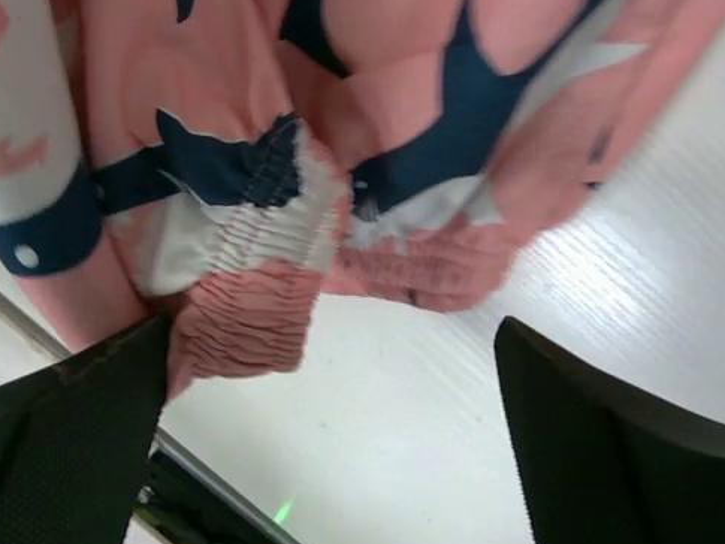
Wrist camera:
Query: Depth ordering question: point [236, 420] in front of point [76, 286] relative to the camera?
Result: No
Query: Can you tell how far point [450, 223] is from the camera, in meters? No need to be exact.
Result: From where the picture was taken, point [450, 223] is about 0.19 meters away.
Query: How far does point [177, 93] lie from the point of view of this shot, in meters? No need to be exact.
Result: The range from the camera to point [177, 93] is 0.14 meters.
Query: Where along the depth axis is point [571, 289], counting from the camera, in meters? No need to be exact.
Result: Along the camera's viewing axis, point [571, 289] is 0.21 meters out.
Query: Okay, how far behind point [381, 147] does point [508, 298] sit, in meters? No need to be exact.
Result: Relative to point [381, 147], point [508, 298] is further back by 0.05 meters.
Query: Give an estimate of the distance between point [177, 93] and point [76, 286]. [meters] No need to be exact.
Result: A straight line from point [177, 93] to point [76, 286] would be 0.05 meters long.
